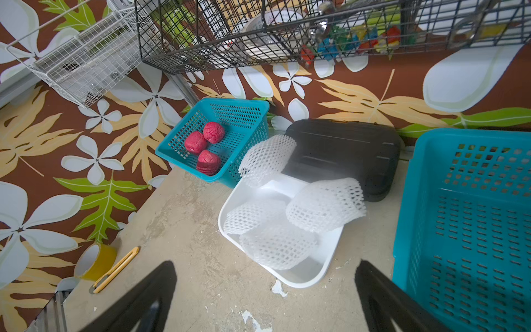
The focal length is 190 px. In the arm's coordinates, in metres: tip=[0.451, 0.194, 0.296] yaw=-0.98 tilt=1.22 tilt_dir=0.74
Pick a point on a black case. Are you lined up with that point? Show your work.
Black case: pixel (340, 150)
Going straight down, the gripper lands at: (332, 322)
Error right in the picture ≈ 0.081 m
Error up in the picture ≈ 0.250 m
Picture right, in the arm's axes = (cos(yaw), sin(yaw)) = (cos(-0.98), sin(-0.98)) = (0.557, -0.830)
Picture up, in the arm's axes = (-sin(yaw), cos(yaw)) = (0.830, 0.557)
Move = error right · picture right + error up · picture up = 0.081 · (0.557, -0.830) + 0.250 · (0.830, 0.557) = (0.253, 0.072) m
Goal = tip + move = (0.451, 0.194) + (0.253, 0.072) = (0.704, 0.266) m
Length of the move = √(0.253² + 0.072²) = 0.263 m
Lined up (within 0.02 m)? 0.263 ≥ 0.02, so no
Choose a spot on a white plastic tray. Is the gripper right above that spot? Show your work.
White plastic tray: pixel (279, 189)
Going straight down, the gripper lands at: (332, 322)
Error right in the picture ≈ -0.069 m
Error up in the picture ≈ 0.235 m
Picture right, in the arm's axes = (cos(yaw), sin(yaw)) = (cos(-0.98), sin(-0.98)) = (0.557, -0.830)
Picture up, in the arm's axes = (-sin(yaw), cos(yaw)) = (0.830, 0.557)
Move = error right · picture right + error up · picture up = -0.069 · (0.557, -0.830) + 0.235 · (0.830, 0.557) = (0.157, 0.188) m
Goal = tip + move = (0.451, 0.194) + (0.157, 0.188) = (0.608, 0.382) m
Length of the move = √(0.157² + 0.188²) = 0.245 m
Lined up (within 0.02 m)? 0.245 ≥ 0.02, so no
